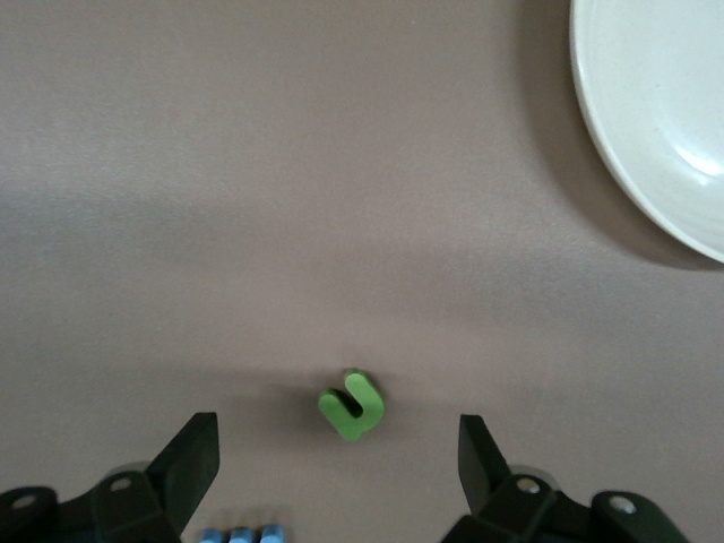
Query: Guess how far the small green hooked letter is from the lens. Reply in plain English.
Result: The camera is 19.1 cm from the small green hooked letter.
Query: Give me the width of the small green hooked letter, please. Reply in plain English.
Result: About 2.5 cm, judging by the image.
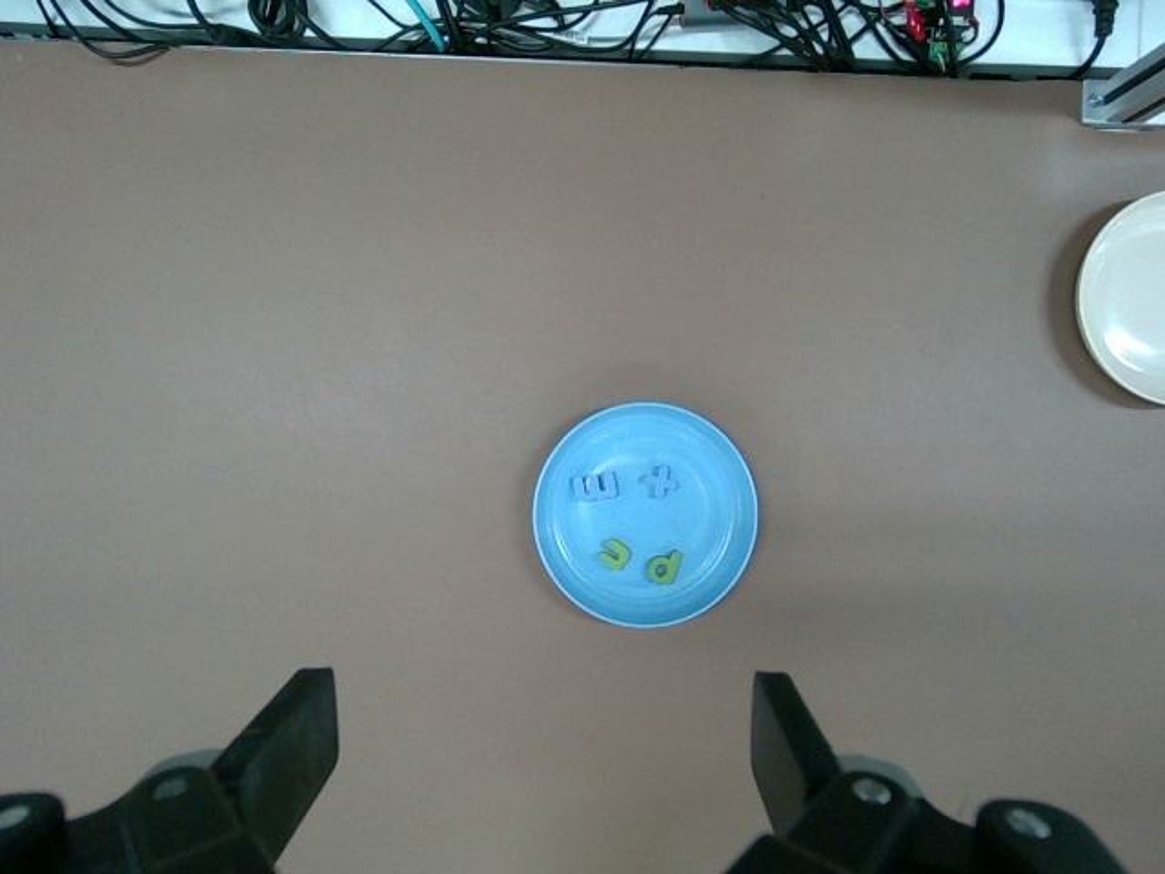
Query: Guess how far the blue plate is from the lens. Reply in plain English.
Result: The camera is 64.6 cm from the blue plate.
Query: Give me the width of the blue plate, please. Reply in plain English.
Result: About 20.1 cm, judging by the image.
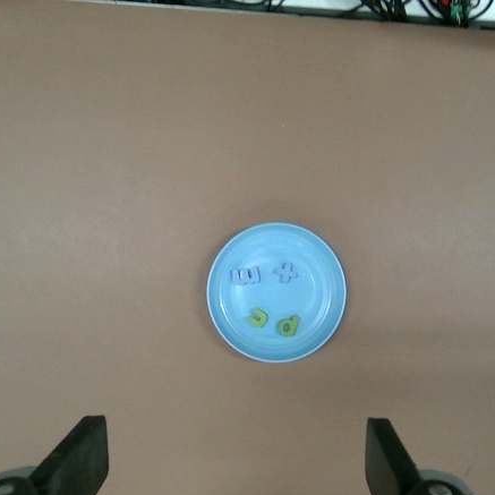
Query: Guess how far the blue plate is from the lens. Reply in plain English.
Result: The camera is 64.6 cm from the blue plate.
